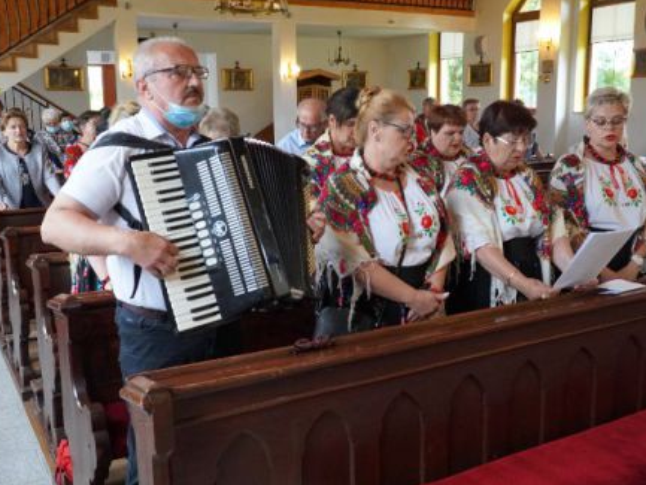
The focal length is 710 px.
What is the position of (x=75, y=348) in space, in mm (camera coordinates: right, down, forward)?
(-774, 331, 2207)

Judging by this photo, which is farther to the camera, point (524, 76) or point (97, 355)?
point (524, 76)

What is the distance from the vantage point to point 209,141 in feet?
5.59

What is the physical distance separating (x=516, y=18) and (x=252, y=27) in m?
4.47

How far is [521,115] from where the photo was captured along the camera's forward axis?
237 centimetres

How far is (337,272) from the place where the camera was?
7.08 feet

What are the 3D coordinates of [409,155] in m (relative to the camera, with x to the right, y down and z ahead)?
(0.28, -0.28, 2.28)

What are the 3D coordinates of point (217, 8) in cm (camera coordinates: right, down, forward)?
(-134, -297, 896)

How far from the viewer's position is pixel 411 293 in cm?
213

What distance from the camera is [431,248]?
7.32 feet

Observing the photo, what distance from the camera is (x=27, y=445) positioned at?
2.98 metres

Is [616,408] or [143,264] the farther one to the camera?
[616,408]

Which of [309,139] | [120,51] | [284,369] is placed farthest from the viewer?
[120,51]

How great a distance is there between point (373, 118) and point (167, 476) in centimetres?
119

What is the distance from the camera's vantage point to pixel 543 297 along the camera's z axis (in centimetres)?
220

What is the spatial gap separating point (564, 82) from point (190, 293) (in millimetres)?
10704

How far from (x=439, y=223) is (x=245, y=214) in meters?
0.84

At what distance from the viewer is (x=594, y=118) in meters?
2.70

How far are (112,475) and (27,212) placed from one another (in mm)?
2089

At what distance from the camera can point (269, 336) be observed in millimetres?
2557

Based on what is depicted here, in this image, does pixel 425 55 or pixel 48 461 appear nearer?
pixel 48 461

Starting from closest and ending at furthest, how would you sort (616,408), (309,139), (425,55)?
1. (616,408)
2. (309,139)
3. (425,55)

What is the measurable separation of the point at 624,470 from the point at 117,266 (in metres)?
1.36
